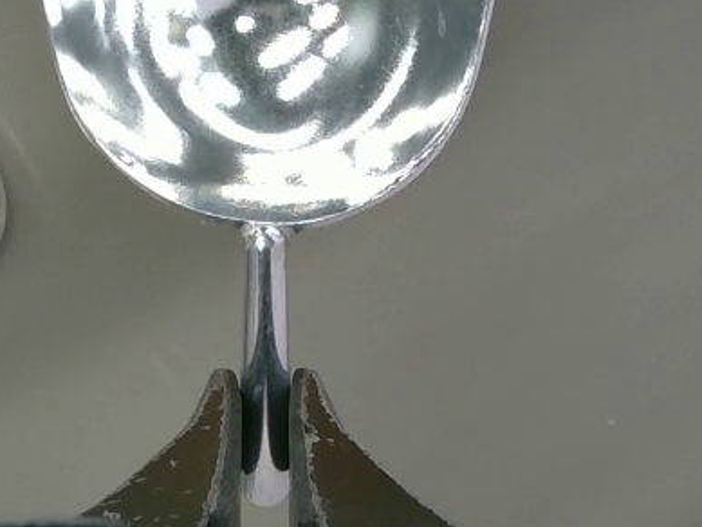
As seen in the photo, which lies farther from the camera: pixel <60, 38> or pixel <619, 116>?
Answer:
Pixel <619, 116>.
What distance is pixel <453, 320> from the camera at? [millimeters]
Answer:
388 mm.
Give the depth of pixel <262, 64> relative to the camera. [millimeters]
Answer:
106 mm.
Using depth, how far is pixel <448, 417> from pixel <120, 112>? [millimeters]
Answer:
318 mm.
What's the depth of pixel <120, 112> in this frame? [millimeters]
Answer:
106 mm.
